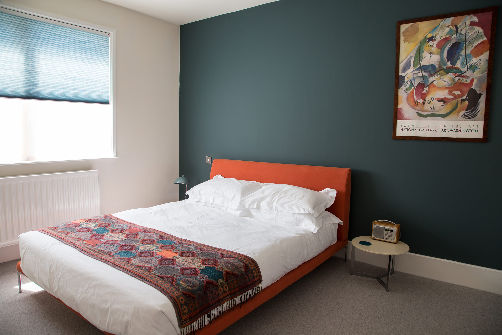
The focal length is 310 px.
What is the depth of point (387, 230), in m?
2.850
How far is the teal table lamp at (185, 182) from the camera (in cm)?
421.5
